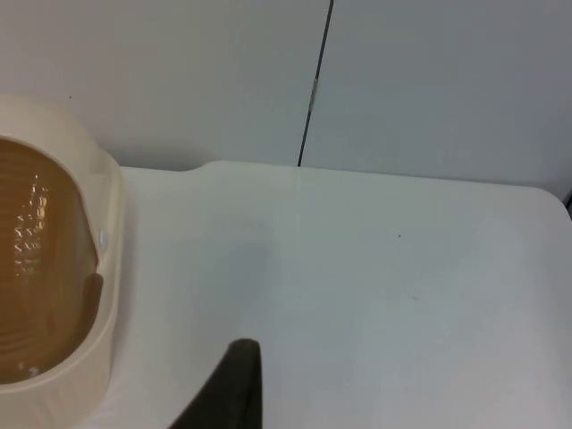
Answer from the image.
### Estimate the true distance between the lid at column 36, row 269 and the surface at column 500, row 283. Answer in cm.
I'd say 51.4cm.

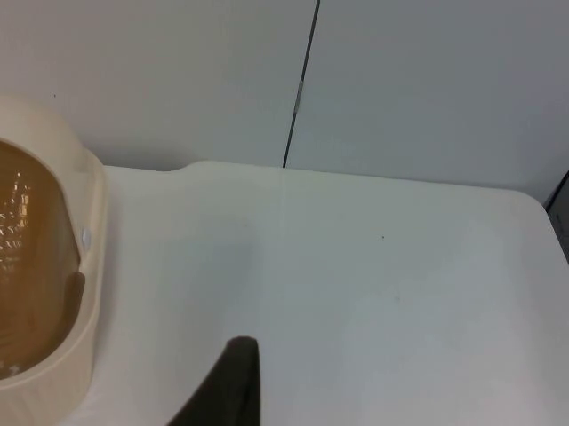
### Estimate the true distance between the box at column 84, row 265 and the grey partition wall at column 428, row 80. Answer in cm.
I'd say 43.5cm.

